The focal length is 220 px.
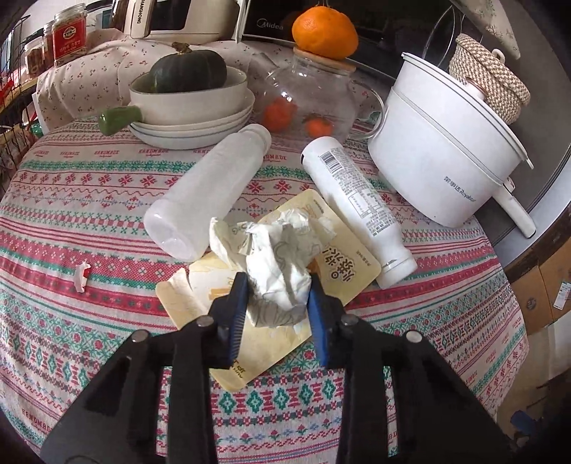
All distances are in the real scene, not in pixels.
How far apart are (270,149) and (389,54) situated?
29.7 centimetres

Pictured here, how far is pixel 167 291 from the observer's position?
13.8cm

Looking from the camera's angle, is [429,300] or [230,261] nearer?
[230,261]

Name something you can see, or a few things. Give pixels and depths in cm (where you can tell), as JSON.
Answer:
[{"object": "white labelled bottle", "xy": [357, 203], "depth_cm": 18.1}, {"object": "frosted empty bottle", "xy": [207, 189], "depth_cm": 15.3}, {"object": "bowl", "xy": [189, 96], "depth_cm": 17.4}, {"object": "crumpled white paper wad", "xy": [278, 264], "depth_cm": 10.8}, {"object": "glass teapot", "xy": [311, 104]}, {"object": "white electric pot", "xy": [439, 168], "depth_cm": 19.4}]

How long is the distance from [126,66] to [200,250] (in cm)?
37.7

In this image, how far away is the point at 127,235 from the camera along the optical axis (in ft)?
0.51

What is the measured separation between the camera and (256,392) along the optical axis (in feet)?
0.37

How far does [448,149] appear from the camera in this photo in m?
0.17

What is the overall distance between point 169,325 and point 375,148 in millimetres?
313

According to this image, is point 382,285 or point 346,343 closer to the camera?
point 346,343

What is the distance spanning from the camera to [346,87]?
0.755ft

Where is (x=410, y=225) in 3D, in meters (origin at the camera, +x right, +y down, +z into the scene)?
(0.172, 0.000, 0.243)

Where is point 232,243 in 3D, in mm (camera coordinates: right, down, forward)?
(-24, 10, 120)

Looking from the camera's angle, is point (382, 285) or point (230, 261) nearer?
point (230, 261)

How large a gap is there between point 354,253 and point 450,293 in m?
0.16

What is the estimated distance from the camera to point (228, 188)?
0.17 metres

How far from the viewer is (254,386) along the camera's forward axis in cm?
11.5

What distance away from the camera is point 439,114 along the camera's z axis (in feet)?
0.54
